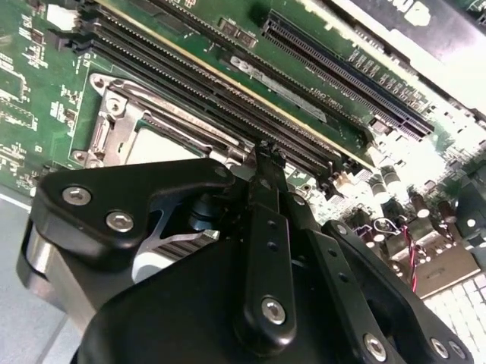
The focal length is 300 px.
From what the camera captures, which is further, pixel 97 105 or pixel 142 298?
pixel 97 105

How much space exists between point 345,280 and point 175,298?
0.154 ft

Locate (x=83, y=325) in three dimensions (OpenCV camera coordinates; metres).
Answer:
(-0.035, 0.032, 0.065)

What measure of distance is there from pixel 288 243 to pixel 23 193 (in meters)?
0.21

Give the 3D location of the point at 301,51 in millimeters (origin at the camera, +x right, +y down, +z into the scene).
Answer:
(24, -53, 122)

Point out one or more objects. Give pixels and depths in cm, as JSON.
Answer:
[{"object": "cpu", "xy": [155, 147], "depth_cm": 16.5}]

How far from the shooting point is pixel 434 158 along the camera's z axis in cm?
15.5

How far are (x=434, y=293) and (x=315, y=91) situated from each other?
5.14 inches

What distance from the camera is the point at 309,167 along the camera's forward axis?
16.2 centimetres

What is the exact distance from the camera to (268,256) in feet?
0.26

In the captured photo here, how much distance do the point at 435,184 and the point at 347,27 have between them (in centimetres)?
10.0

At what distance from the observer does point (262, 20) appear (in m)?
0.12

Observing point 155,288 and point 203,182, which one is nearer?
point 155,288

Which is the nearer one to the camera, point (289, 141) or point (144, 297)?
point (144, 297)

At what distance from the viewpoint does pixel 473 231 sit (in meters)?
0.16

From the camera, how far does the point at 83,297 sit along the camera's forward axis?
0.211ft

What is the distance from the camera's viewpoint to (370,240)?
0.600 feet

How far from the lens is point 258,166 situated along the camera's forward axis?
142 mm
